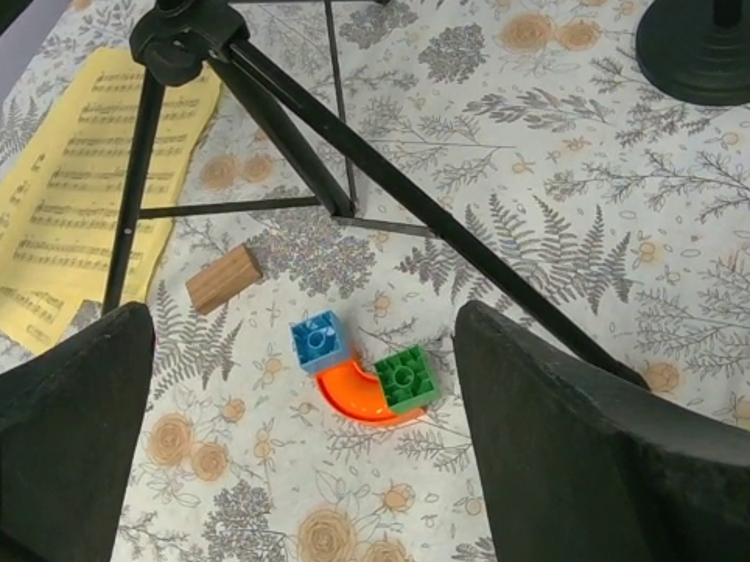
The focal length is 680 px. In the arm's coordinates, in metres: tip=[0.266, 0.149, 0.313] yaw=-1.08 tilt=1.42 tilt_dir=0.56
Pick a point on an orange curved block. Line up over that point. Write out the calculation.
Orange curved block: at (364, 388)
Spot straight below the gripper: (530, 505)
Gap right in the picture ≈ -0.094 m
Gap up in the picture ≈ 0.079 m
Picture right, in the arm's axes = (cos(yaw), sin(yaw)) = (cos(-1.08), sin(-1.08)) = (0.471, -0.882)
Picture up, in the arm's axes = (-sin(yaw), cos(yaw)) = (0.882, 0.471)
Move = gap right * picture right + gap up * picture up = -0.094 * (0.471, -0.882) + 0.079 * (0.882, 0.471) = (0.025, 0.120) m
Target = tip + move = (0.266, 0.149) + (0.025, 0.120) = (0.291, 0.269) m
Length of the move = sqrt(0.025^2 + 0.120^2) = 0.123 m
Lined up before moving (within 0.02 m)? 0.123 >= 0.02, so no
